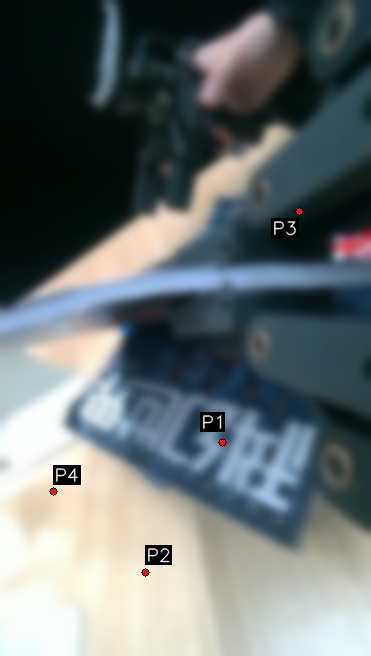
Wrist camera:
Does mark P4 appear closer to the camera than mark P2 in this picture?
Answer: No.
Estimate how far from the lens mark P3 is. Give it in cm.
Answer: 6.5 cm.
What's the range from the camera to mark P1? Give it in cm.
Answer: 20.0 cm.
